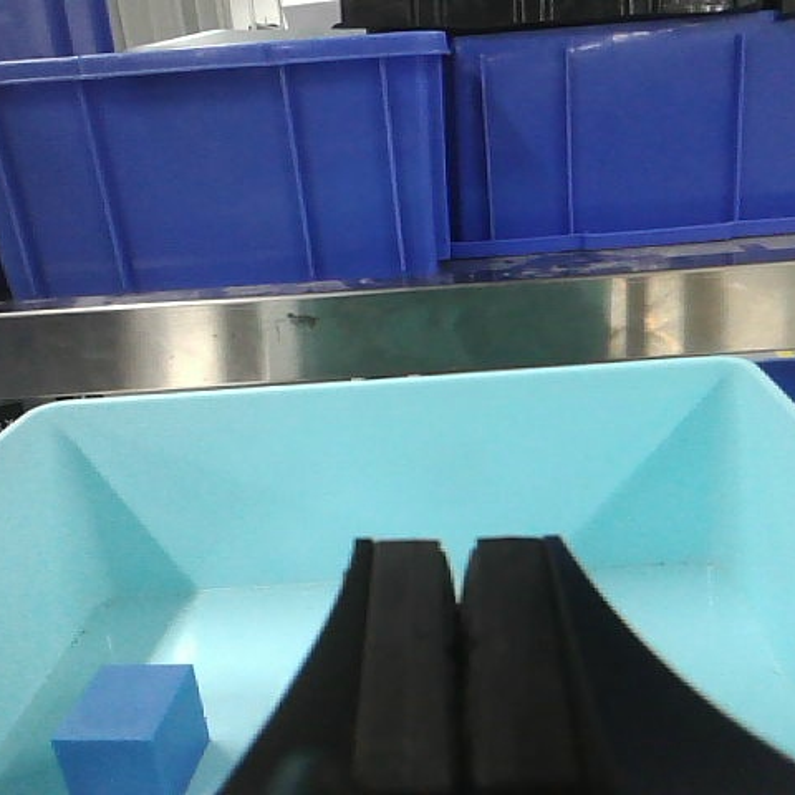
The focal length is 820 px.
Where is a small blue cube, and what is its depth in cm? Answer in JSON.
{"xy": [131, 729], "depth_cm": 25.8}
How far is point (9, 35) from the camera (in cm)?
72.0
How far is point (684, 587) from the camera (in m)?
0.367
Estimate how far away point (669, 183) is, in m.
0.660
